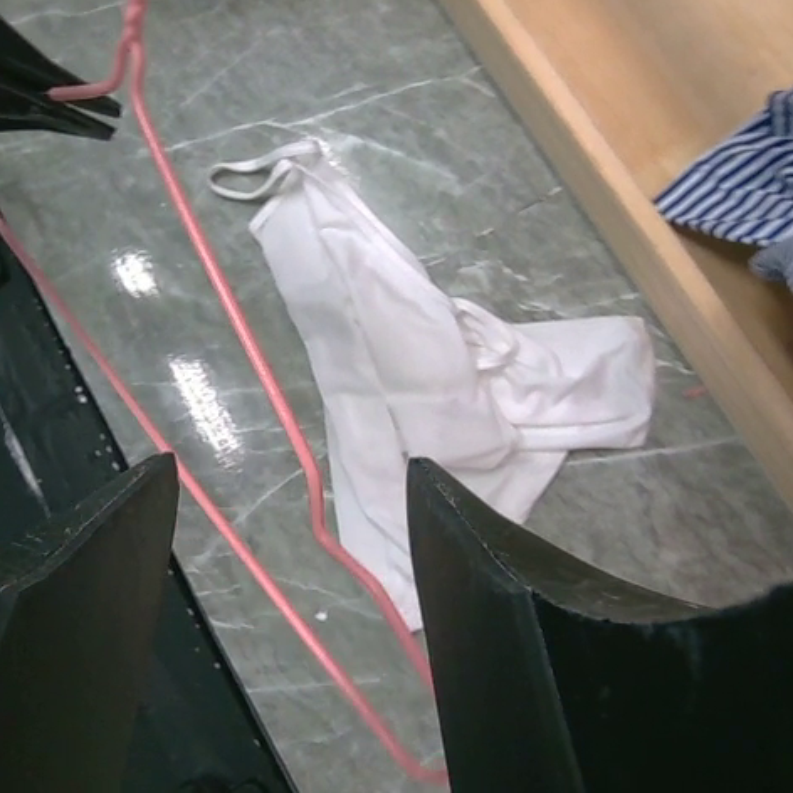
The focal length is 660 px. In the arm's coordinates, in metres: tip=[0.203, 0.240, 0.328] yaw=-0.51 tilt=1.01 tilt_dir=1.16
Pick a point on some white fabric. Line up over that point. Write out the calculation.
White fabric: pixel (424, 377)
Going straight down, the gripper lands at: (376, 468)
Error right in the picture ≈ 0.033 m
Error up in the picture ≈ 0.060 m
Picture right, in the arm's axes = (cos(yaw), sin(yaw)) = (cos(-0.51), sin(-0.51)) = (0.873, -0.488)
Picture up, in the arm's axes = (-sin(yaw), cos(yaw)) = (0.488, 0.873)
Move = error right * picture right + error up * picture up = 0.033 * (0.873, -0.488) + 0.060 * (0.488, 0.873) = (0.058, 0.036) m
Target = tip + move = (0.203, 0.240) + (0.058, 0.036) = (0.261, 0.276) m
Length of the move = sqrt(0.058^2 + 0.036^2) = 0.068 m
Lined up to begin with (within 0.02 m)? 0.068 >= 0.02, so no
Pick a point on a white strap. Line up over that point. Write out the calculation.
White strap: pixel (278, 163)
Going straight down, the gripper lands at: (376, 468)
Error right in the picture ≈ -0.066 m
Error up in the picture ≈ 0.214 m
Picture right, in the arm's axes = (cos(yaw), sin(yaw)) = (cos(-0.51), sin(-0.51)) = (0.873, -0.488)
Picture up, in the arm's axes = (-sin(yaw), cos(yaw)) = (0.488, 0.873)
Move = error right * picture right + error up * picture up = -0.066 * (0.873, -0.488) + 0.214 * (0.488, 0.873) = (0.047, 0.219) m
Target = tip + move = (0.203, 0.240) + (0.047, 0.219) = (0.250, 0.459) m
Length of the move = sqrt(0.047^2 + 0.219^2) = 0.224 m
Lined up to begin with (within 0.02 m)? 0.224 >= 0.02, so no
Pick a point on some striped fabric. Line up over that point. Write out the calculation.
Striped fabric: pixel (763, 183)
Going straight down, the gripper lands at: (376, 468)
Error right in the picture ≈ 0.249 m
Error up in the picture ≈ 0.179 m
Picture right, in the arm's axes = (cos(yaw), sin(yaw)) = (cos(-0.51), sin(-0.51)) = (0.873, -0.488)
Picture up, in the arm's axes = (-sin(yaw), cos(yaw)) = (0.488, 0.873)
Move = error right * picture right + error up * picture up = 0.249 * (0.873, -0.488) + 0.179 * (0.488, 0.873) = (0.305, 0.035) m
Target = tip + move = (0.203, 0.240) + (0.305, 0.035) = (0.508, 0.275) m
Length of the move = sqrt(0.305^2 + 0.035^2) = 0.307 m
Lined up to begin with (within 0.02 m)? 0.307 >= 0.02, so no
